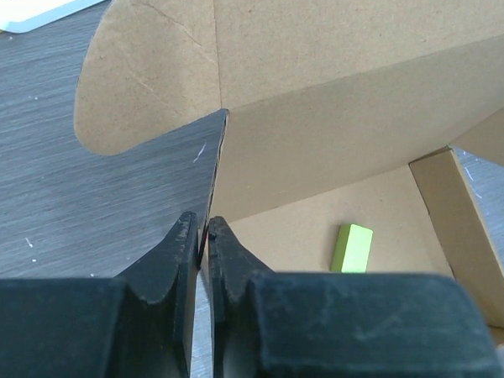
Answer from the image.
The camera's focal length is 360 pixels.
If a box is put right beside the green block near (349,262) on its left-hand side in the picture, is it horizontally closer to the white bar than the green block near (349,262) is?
Yes.
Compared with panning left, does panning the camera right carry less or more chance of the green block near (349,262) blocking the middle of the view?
More.
